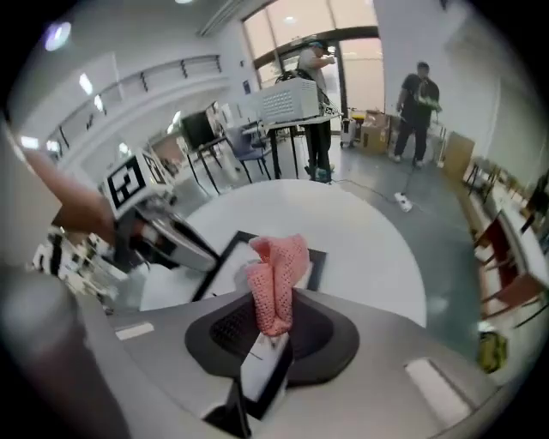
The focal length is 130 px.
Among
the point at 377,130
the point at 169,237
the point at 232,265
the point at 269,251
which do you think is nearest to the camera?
the point at 269,251

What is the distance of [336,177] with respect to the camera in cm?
154.5

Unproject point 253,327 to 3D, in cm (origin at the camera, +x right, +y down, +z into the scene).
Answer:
(-1.7, 8.2, 8.5)

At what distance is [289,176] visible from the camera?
178.5cm

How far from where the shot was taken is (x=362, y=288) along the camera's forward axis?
126 millimetres

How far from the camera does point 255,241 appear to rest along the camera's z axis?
0.11 metres

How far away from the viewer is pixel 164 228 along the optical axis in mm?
135

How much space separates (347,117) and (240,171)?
2.57 meters

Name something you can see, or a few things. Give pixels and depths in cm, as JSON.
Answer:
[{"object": "cloth", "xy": [277, 279], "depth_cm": 9.0}]

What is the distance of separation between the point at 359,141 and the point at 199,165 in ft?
13.21

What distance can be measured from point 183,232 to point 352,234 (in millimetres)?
266

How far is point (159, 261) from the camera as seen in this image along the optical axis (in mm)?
170

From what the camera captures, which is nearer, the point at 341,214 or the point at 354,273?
the point at 354,273

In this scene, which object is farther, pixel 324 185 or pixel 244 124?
pixel 244 124

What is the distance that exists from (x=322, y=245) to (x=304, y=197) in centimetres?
12.1

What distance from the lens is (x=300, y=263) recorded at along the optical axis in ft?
0.32

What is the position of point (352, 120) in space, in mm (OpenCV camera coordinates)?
(1482, -1953, 1866)

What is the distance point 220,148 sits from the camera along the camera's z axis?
337.5 cm
